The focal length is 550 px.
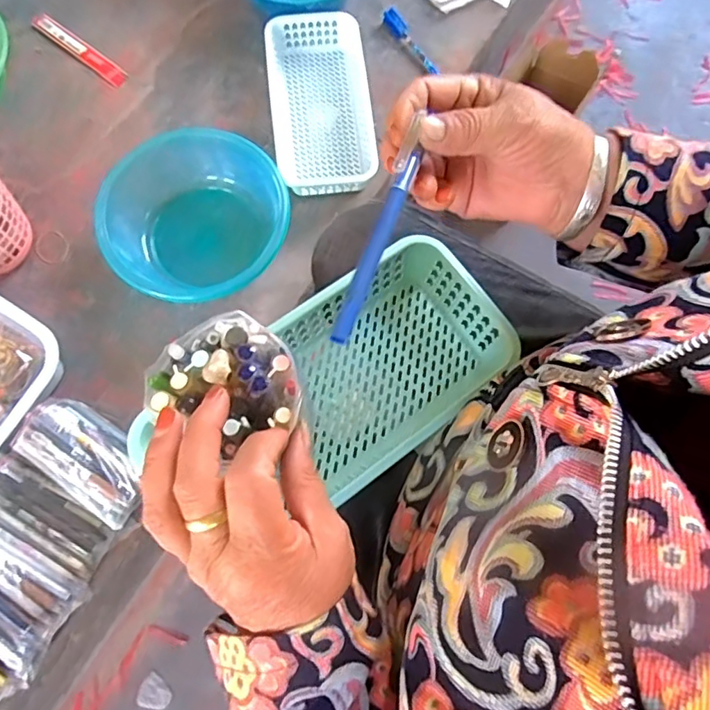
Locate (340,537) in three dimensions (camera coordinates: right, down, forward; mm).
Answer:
(-7, 89, 266)

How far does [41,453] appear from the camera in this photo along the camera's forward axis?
0.602 m

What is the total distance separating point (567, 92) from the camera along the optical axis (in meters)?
0.883

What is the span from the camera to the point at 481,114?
11.15 inches

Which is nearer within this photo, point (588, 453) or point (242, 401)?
point (588, 453)

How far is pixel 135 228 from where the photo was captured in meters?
0.686

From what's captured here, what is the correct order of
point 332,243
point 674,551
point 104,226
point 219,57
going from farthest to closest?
1. point 219,57
2. point 104,226
3. point 332,243
4. point 674,551

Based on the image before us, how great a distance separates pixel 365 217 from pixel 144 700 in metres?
0.725

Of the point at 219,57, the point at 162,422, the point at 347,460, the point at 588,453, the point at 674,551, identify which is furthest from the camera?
the point at 219,57

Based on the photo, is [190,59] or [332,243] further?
[190,59]

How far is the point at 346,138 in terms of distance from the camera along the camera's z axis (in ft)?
2.562

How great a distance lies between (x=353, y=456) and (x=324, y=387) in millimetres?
58

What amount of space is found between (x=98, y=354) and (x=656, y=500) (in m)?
0.686

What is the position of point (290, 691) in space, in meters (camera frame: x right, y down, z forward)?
(-0.030, 0.154, 0.249)

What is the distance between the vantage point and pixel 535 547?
0.679 feet

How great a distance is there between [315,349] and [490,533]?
241 millimetres

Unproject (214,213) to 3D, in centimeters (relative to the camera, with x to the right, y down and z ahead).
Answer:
(-19.1, -19.3, 75.6)

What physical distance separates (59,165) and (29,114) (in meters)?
0.100

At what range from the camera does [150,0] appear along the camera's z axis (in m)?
0.847

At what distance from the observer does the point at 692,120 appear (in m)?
1.026

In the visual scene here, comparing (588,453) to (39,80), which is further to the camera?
(39,80)

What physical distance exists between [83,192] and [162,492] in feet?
2.158

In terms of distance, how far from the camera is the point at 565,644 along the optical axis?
17.1cm
